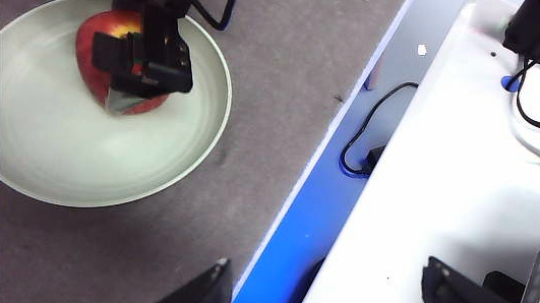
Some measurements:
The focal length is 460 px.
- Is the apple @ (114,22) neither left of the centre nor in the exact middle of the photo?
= no
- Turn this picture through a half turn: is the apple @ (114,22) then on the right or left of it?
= right
